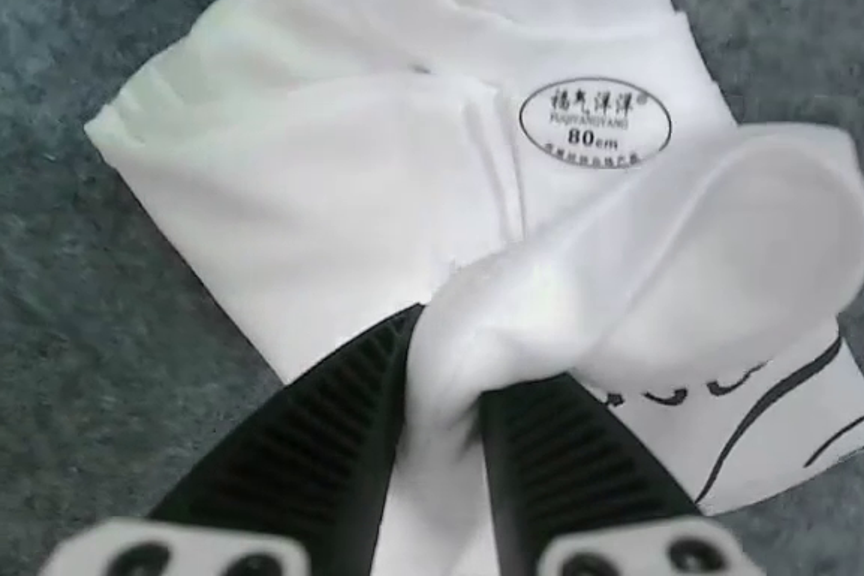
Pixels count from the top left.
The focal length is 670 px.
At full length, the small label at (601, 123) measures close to three centimetres.
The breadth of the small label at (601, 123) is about two centimetres.
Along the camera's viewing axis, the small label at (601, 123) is fourteen centimetres out.
